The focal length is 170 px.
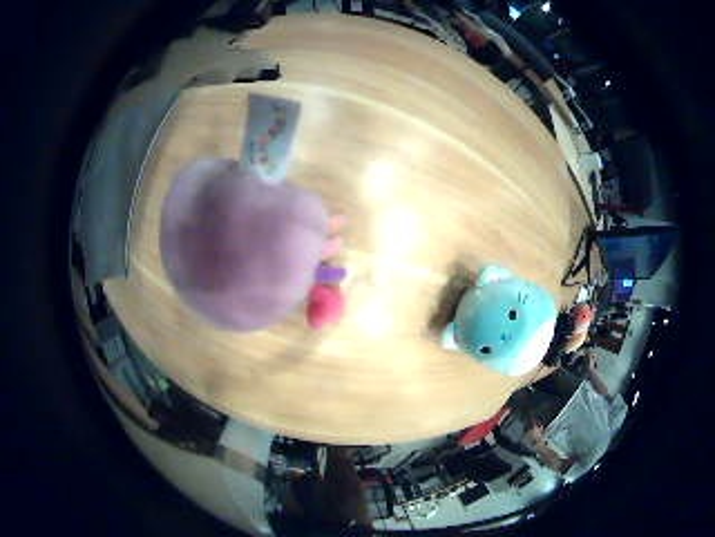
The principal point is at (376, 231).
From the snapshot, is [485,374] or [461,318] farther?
[485,374]

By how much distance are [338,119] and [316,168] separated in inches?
2.40

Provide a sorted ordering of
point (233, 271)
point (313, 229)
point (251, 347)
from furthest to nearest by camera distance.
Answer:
1. point (251, 347)
2. point (313, 229)
3. point (233, 271)

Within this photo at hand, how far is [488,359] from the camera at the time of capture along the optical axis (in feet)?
0.38

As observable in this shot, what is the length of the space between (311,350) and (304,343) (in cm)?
1.1

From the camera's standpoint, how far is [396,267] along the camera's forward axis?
0.17 m

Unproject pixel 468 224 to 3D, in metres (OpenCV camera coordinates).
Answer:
(0.111, -0.025, 0.179)

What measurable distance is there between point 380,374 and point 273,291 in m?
0.17

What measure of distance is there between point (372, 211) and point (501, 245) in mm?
180

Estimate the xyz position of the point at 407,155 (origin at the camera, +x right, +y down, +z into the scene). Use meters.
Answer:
(0.036, -0.096, 0.161)

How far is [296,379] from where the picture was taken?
152 millimetres

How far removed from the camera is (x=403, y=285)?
168 millimetres

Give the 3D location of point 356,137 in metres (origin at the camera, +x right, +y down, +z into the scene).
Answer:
(-0.017, -0.110, 0.150)

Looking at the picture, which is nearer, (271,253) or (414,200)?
(271,253)

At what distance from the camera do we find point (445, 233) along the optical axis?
173 millimetres

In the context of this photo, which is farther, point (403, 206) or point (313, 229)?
point (403, 206)

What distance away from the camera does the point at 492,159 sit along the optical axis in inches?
7.23

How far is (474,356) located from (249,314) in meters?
0.19

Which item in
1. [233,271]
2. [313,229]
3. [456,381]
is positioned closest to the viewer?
[233,271]

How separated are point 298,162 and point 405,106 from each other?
0.455 feet

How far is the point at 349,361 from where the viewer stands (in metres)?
0.16

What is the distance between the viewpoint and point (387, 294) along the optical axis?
0.542ft

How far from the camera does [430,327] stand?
177 millimetres
